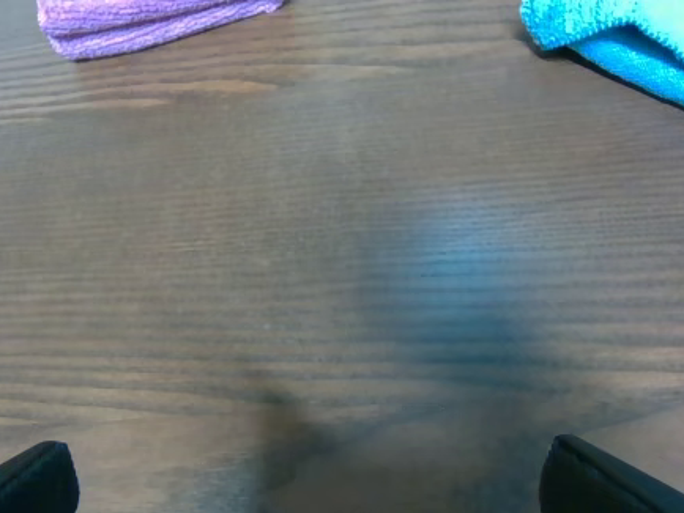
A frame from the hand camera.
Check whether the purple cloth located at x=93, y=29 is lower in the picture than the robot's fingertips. No.
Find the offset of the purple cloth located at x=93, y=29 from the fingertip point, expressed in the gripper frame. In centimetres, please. Left: 12.1 centimetres, up: 7.6 centimetres, forward: 26.6 centimetres.
